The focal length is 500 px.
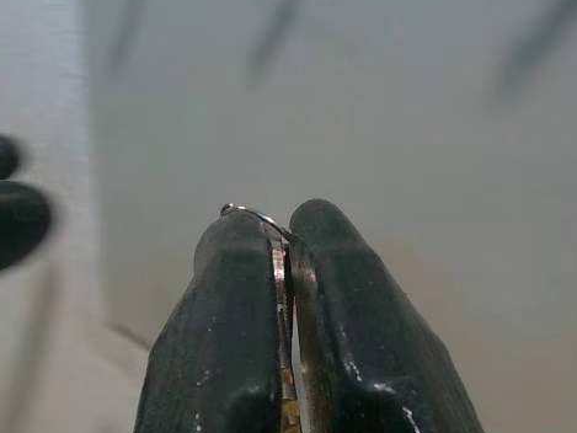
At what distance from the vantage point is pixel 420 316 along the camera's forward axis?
70 mm

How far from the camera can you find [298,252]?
0.086 meters

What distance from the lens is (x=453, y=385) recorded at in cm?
6.3

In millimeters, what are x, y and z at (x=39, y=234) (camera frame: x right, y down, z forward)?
(-55, 4, 107)

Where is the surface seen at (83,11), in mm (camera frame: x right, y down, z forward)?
(-67, -67, 155)

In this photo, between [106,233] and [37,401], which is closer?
[106,233]

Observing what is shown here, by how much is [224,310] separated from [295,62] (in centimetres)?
6.6

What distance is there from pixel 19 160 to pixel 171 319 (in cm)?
15.6

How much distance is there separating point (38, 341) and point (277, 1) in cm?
23.3

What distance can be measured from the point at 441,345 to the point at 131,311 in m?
0.146

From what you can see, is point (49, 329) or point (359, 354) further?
point (49, 329)

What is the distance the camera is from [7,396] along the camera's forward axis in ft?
1.060

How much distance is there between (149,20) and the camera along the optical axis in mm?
135

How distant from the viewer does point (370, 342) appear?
63 mm

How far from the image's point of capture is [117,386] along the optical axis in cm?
21.7

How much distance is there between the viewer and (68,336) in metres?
0.236

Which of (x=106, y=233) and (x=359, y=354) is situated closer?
(x=359, y=354)
